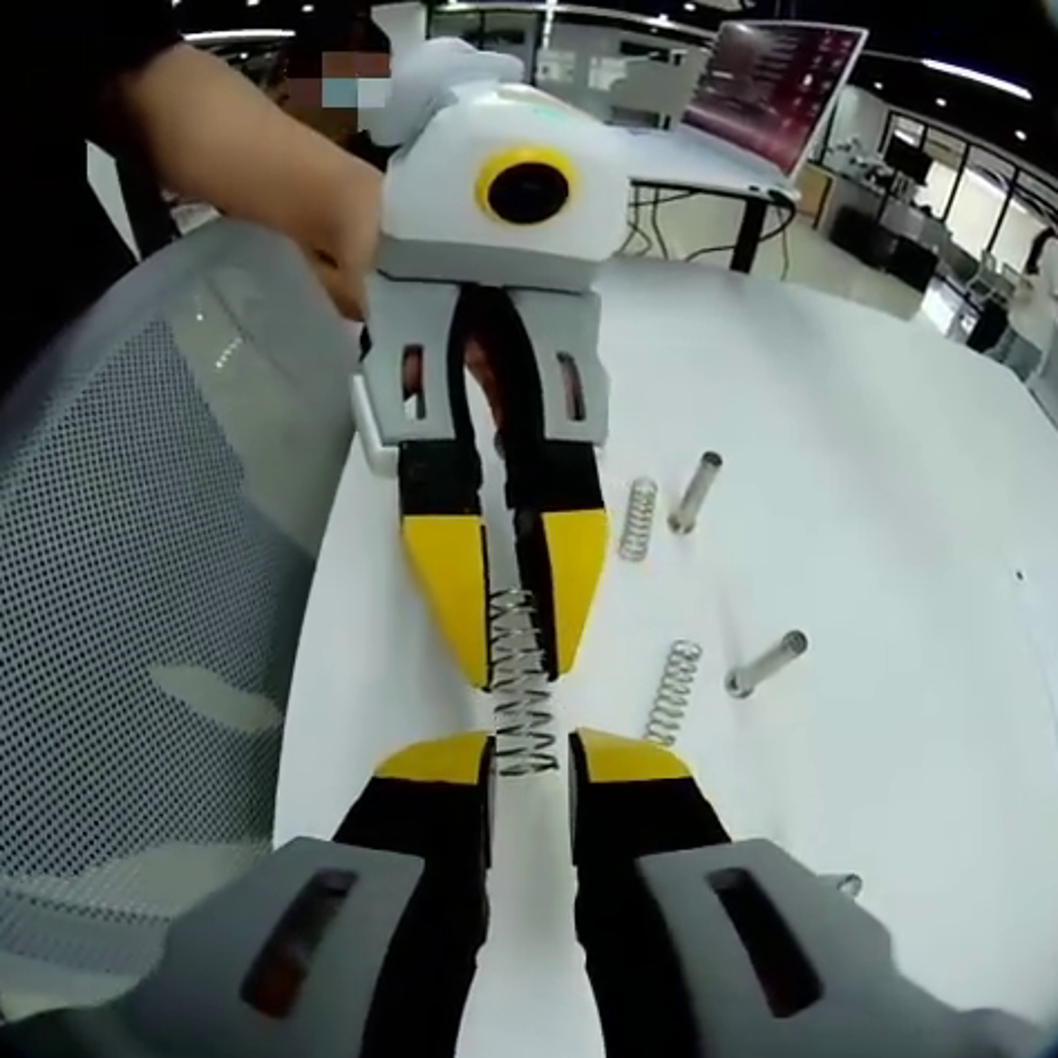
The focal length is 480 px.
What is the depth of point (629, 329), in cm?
40.6
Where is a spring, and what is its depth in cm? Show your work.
Location: (520, 681)
Opposite edges: (490, 684), (546, 681)
Size in pixels = √((546 − 490)² + (684 − 681)²) = 56 px
True size ≈ 1.5 cm
Distance = focal length × true size / size in pixels = 480 × 1.5 / 56 = 12.9 cm
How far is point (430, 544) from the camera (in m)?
0.126
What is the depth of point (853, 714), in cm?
19.8
